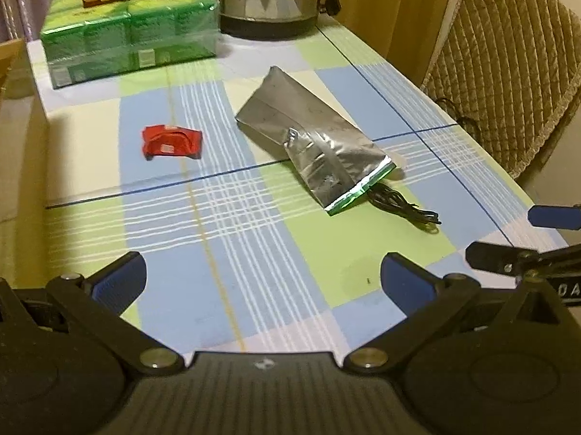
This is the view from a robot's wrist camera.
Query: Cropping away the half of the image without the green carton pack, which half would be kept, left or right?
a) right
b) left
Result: b
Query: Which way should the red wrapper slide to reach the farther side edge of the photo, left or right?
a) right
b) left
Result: a
